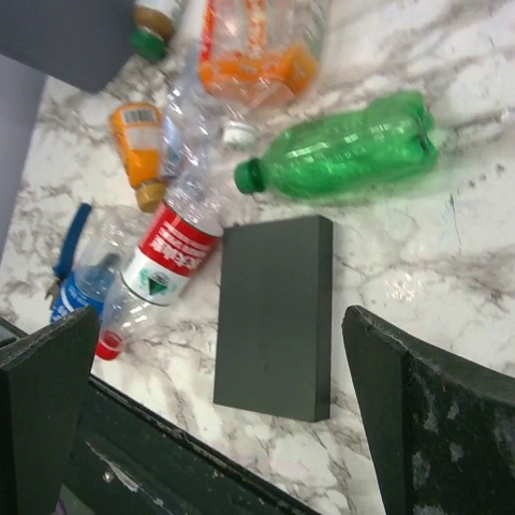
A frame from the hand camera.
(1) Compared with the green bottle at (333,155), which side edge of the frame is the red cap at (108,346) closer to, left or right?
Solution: left
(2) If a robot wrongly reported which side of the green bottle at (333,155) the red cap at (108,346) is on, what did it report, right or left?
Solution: right
